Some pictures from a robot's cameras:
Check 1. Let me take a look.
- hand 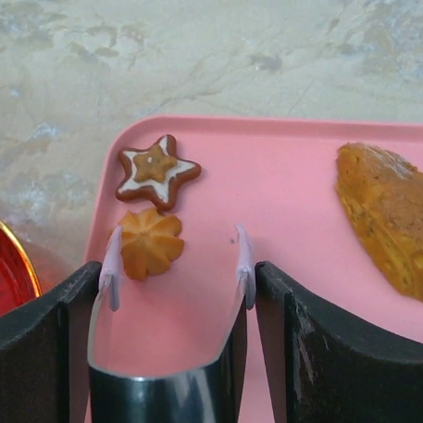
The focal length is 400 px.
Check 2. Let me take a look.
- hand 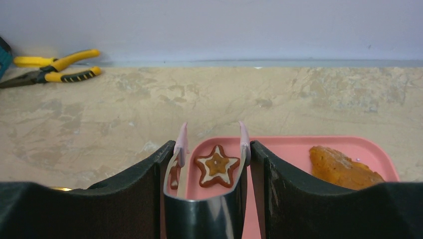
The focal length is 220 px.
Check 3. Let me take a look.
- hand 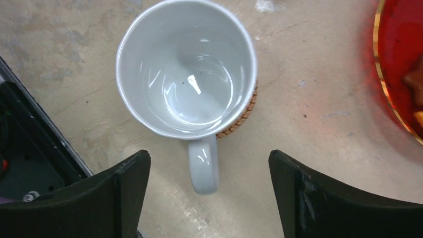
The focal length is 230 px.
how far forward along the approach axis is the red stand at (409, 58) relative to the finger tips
Approx. 4.4 inches
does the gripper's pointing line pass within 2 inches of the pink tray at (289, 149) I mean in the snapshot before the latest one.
No
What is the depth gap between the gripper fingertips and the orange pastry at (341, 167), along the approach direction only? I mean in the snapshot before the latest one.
Approx. 0.8 inches
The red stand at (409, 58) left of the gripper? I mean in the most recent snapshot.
No
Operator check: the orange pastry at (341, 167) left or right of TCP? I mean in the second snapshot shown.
Right
